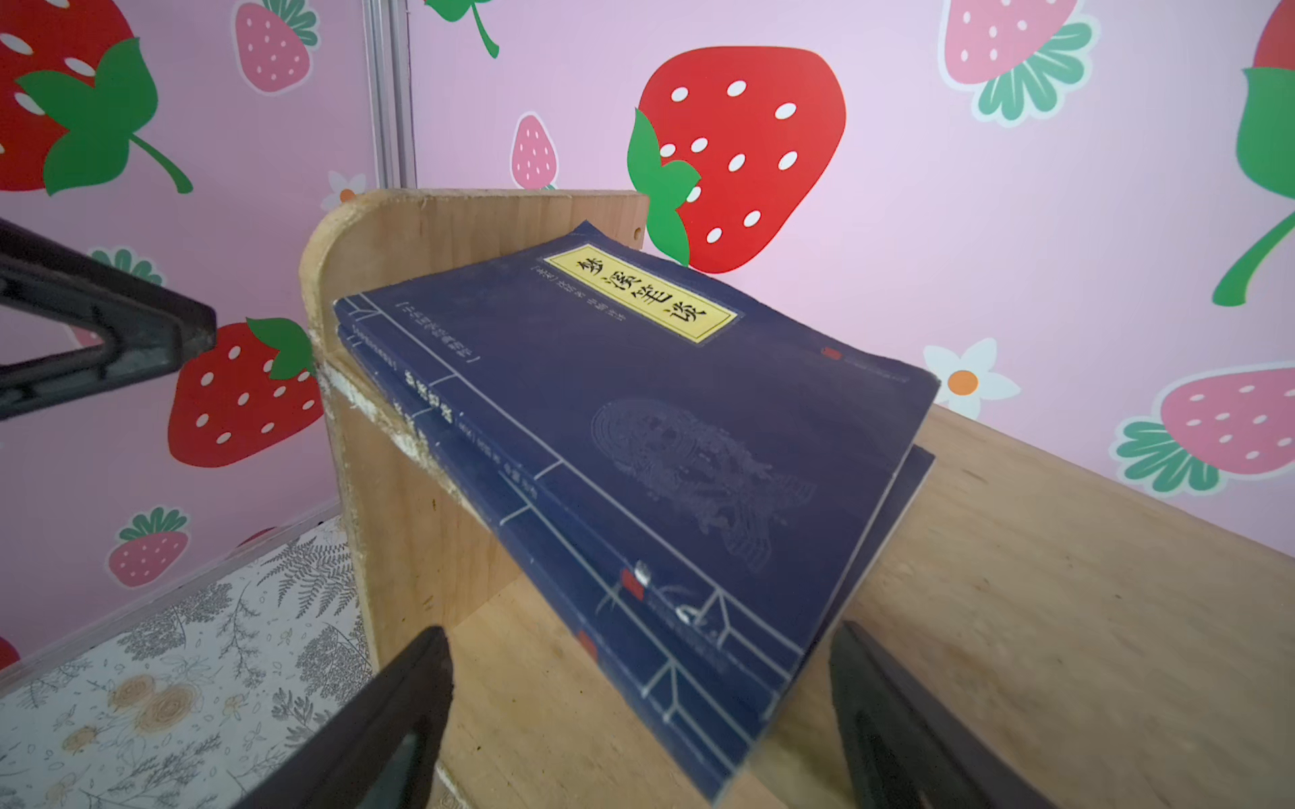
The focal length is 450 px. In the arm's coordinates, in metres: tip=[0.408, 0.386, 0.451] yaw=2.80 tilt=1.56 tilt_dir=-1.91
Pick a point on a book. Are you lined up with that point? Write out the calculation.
Book: pixel (703, 723)
Going straight down, the gripper lands at: (635, 654)
Error right in the image ≈ 0.011 m
Error up in the image ≈ -0.014 m
Image right, in the arm's axes = (cos(yaw), sin(yaw)) = (cos(2.80), sin(2.80)) = (-0.942, 0.335)
Image up, in the arm's axes = (-sin(yaw), cos(yaw)) = (-0.335, -0.942)
Move = error right * image right + error up * image up = 0.011 * (-0.942, 0.335) + (-0.014) * (-0.335, -0.942) = (-0.006, 0.017) m
Target = tip + move = (0.408, 0.386) + (-0.006, 0.017) = (0.402, 0.403) m
Length of the move = sqrt((-0.006)^2 + 0.017^2) = 0.018 m
Lined up (within 0.02 m)? 0.018 < 0.02, so yes
